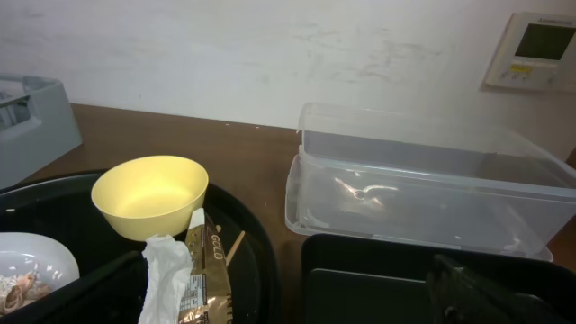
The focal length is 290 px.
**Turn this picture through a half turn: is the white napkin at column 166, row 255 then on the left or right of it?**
right

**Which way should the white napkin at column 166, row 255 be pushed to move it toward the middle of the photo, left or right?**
right

